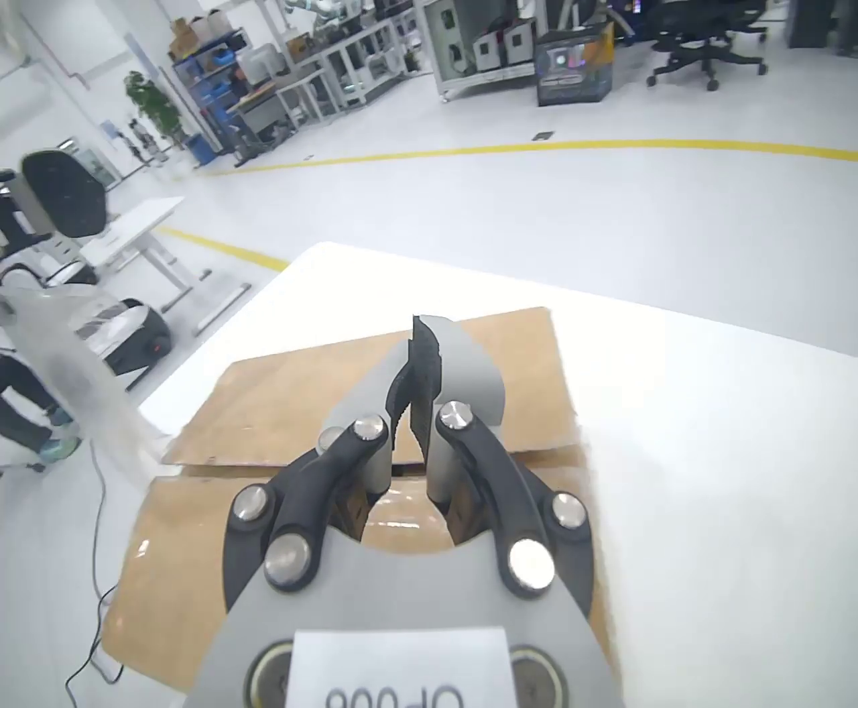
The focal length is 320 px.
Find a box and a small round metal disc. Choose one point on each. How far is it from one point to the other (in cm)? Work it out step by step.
Box: at (573, 62), depth ≈ 202.7 cm
Small round metal disc: at (531, 564), depth ≈ 5.5 cm
Difference in the image plane ≈ 225.3 cm
Depth difference = 202.7 - 5.5 = 197.2 cm
Distance = √(difference in the image plane² + depth difference²) = √(225.3² + 197.2²) = 299.4 cm
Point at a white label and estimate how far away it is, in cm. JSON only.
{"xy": [442, 667], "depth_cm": 4.7}
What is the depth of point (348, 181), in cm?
271.2
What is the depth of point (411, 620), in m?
0.051
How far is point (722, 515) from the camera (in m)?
0.238
